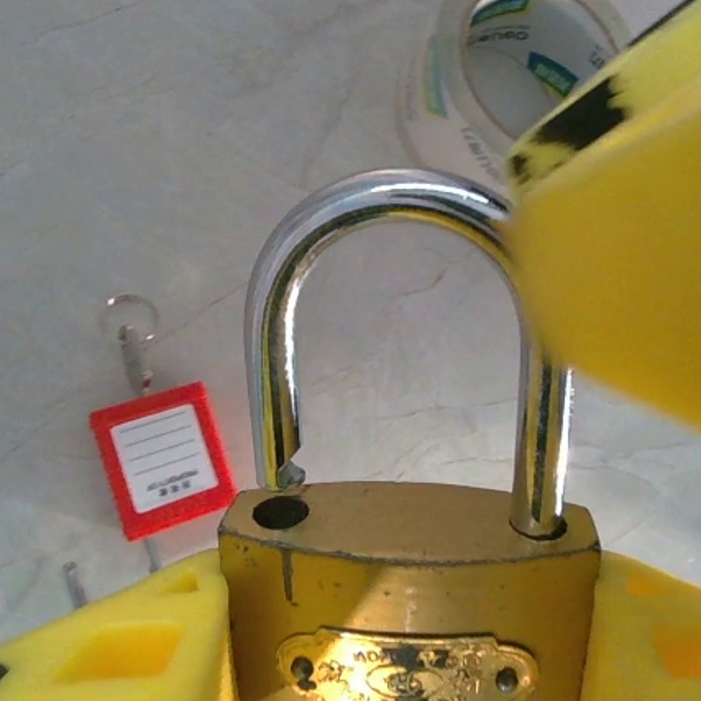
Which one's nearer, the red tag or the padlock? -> the padlock
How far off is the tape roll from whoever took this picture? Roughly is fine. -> 31 centimeters
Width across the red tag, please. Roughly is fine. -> 4 centimeters
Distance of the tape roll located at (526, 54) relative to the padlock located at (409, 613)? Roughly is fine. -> 30 centimeters
